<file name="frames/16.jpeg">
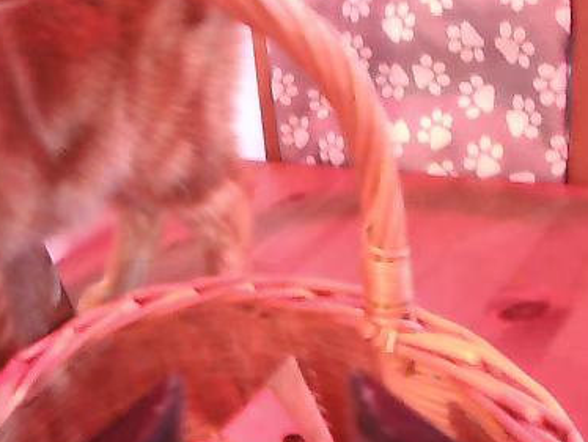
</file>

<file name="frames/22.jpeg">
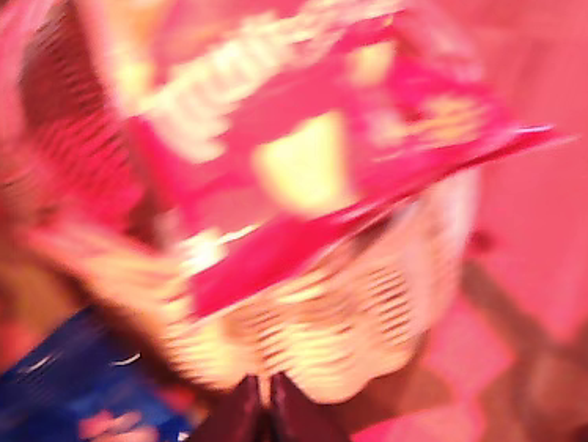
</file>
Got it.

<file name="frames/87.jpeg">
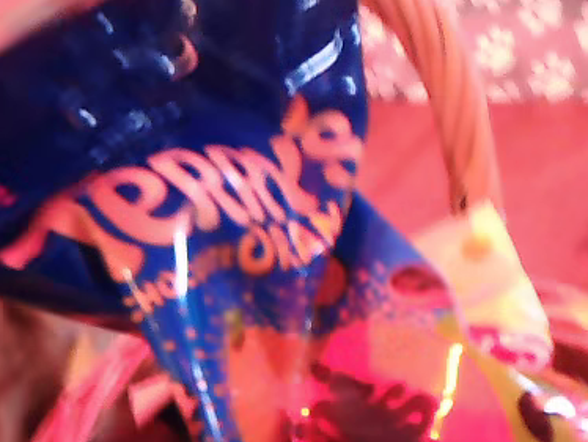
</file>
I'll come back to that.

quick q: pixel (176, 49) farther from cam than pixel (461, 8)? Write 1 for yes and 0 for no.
0

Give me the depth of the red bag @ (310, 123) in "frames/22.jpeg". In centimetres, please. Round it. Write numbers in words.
Twenty centimetres

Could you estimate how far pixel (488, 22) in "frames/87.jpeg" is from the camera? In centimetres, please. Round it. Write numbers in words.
Fifty-four centimetres

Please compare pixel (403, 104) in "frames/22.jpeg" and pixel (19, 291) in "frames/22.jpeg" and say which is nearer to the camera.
Pixel (403, 104) in "frames/22.jpeg"

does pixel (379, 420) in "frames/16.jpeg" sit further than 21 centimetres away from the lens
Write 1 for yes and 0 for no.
0

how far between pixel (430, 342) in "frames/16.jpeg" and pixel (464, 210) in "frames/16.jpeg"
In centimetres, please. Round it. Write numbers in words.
Thirty-three centimetres

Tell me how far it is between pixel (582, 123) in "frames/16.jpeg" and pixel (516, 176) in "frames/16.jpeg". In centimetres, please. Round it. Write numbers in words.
Six centimetres

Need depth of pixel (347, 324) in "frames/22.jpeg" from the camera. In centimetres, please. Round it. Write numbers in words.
Twenty-five centimetres

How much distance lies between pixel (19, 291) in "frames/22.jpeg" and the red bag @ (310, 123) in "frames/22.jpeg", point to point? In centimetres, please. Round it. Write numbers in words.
Twenty-three centimetres

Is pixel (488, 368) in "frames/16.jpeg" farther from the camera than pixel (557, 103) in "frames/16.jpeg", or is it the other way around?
Pixel (557, 103) in "frames/16.jpeg"

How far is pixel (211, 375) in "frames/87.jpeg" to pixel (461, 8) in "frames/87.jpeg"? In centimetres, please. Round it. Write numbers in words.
Fifty-one centimetres

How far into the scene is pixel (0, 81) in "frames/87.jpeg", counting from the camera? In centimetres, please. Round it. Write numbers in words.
Nine centimetres

